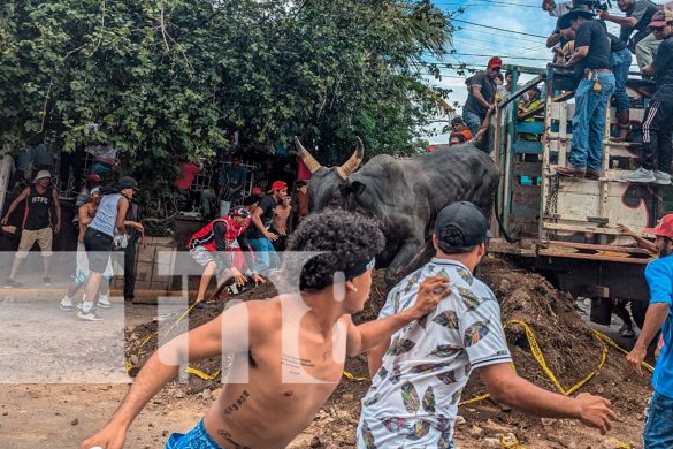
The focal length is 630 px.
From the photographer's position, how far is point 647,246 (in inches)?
203

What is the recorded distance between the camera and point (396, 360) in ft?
8.00

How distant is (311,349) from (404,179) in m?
4.68

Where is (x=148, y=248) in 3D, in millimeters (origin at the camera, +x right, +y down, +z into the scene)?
(-3258, 410, 10933)

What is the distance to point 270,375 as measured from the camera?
83.4 inches

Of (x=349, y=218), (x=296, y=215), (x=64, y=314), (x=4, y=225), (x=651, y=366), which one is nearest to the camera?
(x=349, y=218)

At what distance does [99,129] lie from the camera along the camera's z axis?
31.9ft

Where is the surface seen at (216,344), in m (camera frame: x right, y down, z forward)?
(-0.39, 0.40, 2.07)

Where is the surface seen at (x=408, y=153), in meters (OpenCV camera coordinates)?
(1.49, -1.45, 12.81)

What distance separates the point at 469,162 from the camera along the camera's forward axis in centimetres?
715

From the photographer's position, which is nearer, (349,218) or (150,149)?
(349,218)

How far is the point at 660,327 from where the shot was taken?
3.68 m

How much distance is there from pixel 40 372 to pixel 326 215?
5.00m

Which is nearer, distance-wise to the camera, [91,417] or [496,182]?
[91,417]

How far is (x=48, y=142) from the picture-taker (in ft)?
35.0

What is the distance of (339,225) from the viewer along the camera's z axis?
86.9 inches

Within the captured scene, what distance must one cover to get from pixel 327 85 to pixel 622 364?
620cm

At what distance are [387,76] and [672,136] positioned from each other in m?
5.01

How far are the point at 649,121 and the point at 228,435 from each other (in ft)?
22.3

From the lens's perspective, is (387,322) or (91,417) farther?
(91,417)

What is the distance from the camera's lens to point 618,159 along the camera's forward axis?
749 cm

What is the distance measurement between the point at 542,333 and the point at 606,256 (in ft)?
4.55

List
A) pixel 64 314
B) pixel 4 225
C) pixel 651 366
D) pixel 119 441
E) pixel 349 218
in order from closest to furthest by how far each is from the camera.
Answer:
pixel 119 441
pixel 349 218
pixel 651 366
pixel 64 314
pixel 4 225
